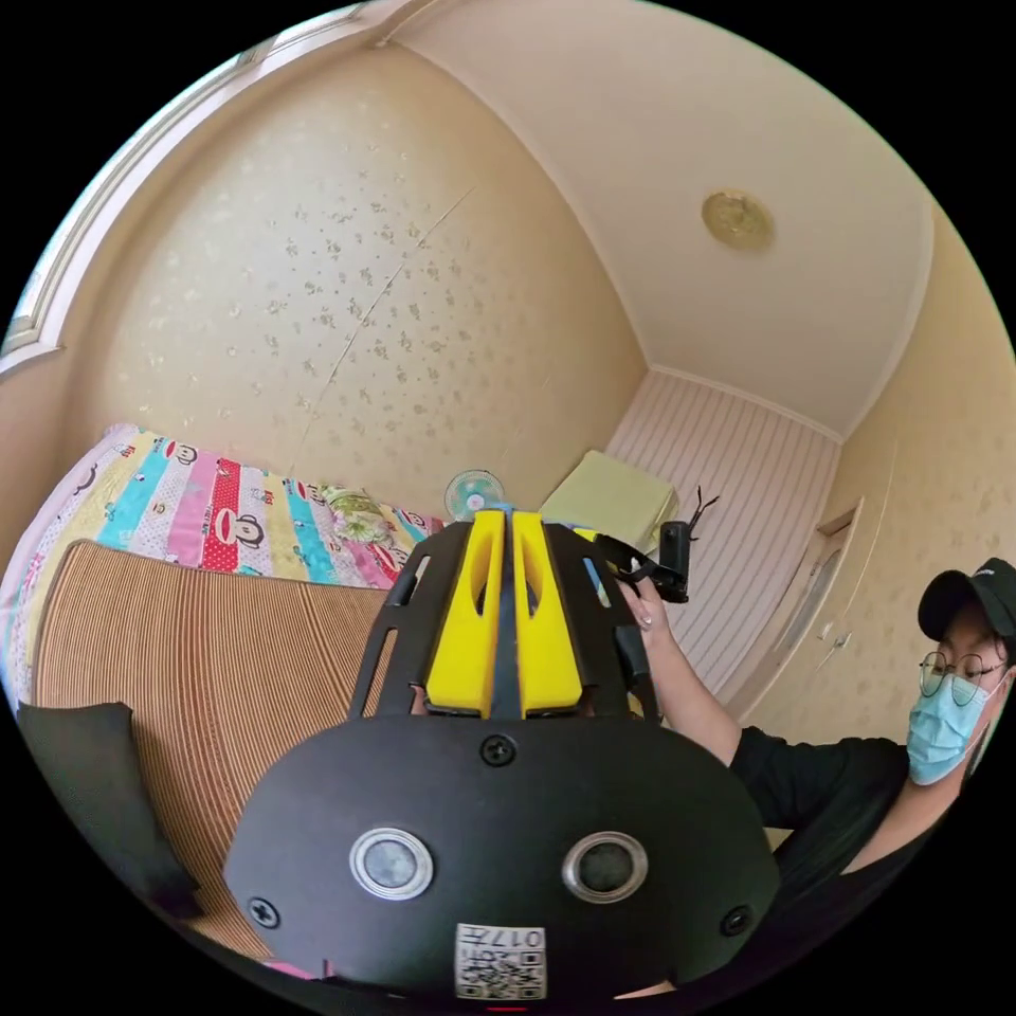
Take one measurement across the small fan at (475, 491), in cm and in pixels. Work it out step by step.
Actual span: about 34.4 cm
Edge pixels: (445, 505), (498, 481)
Span in the image = sqrt((498 - 445)^2 + (505 - 481)^2) = 58 px
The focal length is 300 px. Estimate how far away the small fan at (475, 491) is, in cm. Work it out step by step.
Depth = focal length * actual span / span in the image = 300 * 34.4 / 58 = 177.9 cm
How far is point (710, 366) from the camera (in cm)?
225.8
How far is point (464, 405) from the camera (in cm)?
170.9
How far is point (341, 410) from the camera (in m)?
1.27
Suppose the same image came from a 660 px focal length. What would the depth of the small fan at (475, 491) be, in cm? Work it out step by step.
Depth = focal length * actual span / span in the image = 660 * 34.4 / 58 = 391.4 cm
